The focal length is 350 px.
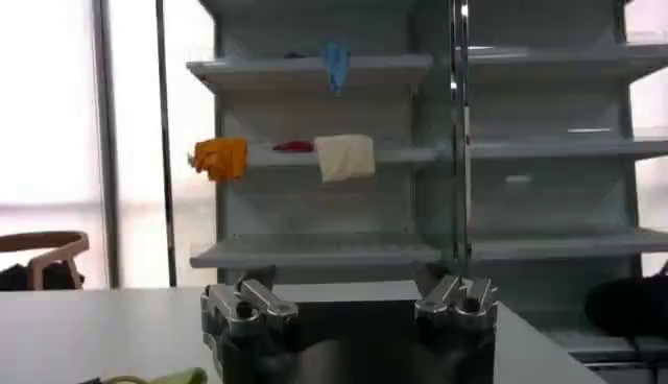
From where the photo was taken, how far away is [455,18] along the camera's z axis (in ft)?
3.530

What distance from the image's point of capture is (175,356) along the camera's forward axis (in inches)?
16.68

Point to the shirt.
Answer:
(186, 378)

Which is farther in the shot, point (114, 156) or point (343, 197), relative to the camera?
point (114, 156)

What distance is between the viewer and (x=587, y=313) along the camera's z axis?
1415 mm

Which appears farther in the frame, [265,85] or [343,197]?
[343,197]

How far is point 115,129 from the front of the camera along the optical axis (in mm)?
1835

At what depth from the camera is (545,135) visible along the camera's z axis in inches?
60.46

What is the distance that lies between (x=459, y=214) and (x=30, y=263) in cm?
166.6

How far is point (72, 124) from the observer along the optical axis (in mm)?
1854

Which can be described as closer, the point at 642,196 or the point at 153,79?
the point at 642,196

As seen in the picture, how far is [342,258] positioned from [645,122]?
1.607 m

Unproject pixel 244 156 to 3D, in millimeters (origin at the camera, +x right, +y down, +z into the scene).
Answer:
(-331, -152, 1227)

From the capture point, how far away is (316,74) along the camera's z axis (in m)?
1.307

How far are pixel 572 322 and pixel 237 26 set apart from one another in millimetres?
1928

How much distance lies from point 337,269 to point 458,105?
2.828ft

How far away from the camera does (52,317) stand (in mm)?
561

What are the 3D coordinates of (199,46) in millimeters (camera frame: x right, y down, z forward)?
(-713, -785, 1773)
